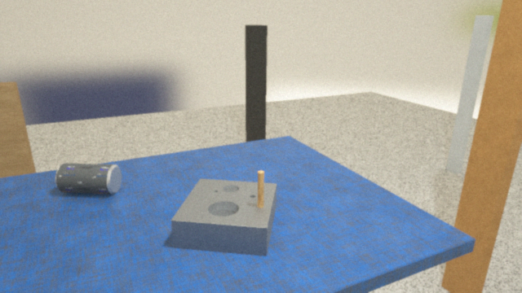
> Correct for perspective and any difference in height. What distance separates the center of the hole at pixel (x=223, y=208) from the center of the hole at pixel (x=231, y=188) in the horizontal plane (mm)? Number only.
81
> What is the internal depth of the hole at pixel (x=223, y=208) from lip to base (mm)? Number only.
18
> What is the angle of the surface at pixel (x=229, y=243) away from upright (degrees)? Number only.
0
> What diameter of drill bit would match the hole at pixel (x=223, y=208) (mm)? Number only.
55
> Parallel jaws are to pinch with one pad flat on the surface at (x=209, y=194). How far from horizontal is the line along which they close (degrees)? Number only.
90
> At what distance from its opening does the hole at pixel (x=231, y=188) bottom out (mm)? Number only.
6
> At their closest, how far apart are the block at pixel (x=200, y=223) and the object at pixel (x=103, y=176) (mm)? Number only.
196
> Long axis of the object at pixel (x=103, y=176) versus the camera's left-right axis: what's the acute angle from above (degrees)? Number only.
4
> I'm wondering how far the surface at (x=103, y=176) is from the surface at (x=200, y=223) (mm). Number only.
302
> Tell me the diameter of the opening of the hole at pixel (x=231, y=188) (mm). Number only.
33
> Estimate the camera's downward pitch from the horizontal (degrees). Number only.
20
